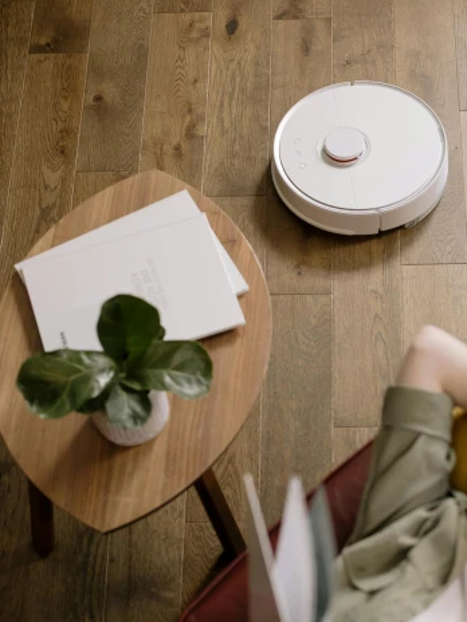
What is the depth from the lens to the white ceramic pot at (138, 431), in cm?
146.3
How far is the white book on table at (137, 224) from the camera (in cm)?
163.7
